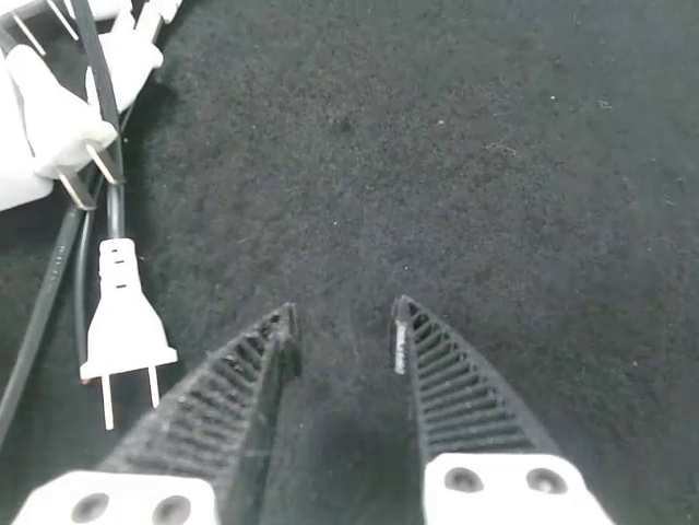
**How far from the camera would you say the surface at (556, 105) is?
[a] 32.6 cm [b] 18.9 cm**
[b]

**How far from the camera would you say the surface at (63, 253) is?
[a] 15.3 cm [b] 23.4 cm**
[a]

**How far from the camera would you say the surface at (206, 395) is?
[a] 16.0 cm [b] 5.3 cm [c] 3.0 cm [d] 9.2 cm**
[d]

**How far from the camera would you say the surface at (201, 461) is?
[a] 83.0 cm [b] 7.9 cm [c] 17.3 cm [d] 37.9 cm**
[b]

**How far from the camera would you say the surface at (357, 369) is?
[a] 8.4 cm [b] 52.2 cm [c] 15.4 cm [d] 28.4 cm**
[c]

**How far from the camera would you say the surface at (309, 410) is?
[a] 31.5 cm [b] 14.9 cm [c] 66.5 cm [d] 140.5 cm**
[b]

